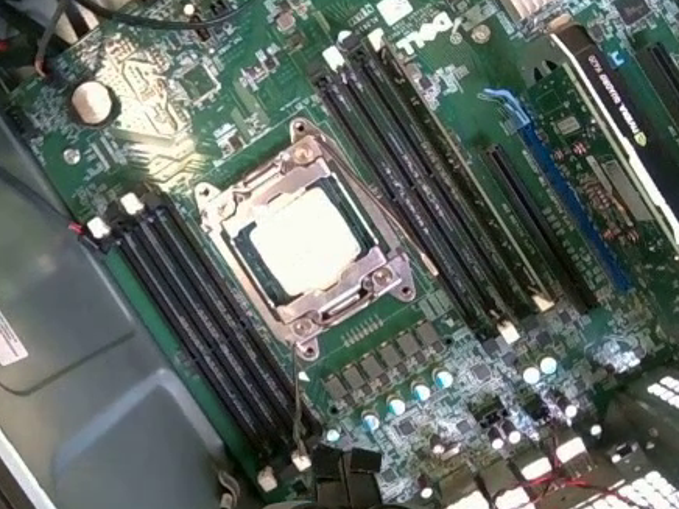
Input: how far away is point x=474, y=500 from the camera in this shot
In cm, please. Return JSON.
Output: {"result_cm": 27.8}
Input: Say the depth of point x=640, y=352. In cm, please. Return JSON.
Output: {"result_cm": 30.1}
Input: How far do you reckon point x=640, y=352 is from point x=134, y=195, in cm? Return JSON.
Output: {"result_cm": 25.3}
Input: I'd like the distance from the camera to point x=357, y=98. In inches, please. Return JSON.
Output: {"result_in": 11.4}
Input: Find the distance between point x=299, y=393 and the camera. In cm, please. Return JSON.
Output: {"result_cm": 30.5}
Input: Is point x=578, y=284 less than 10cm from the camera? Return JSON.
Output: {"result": false}
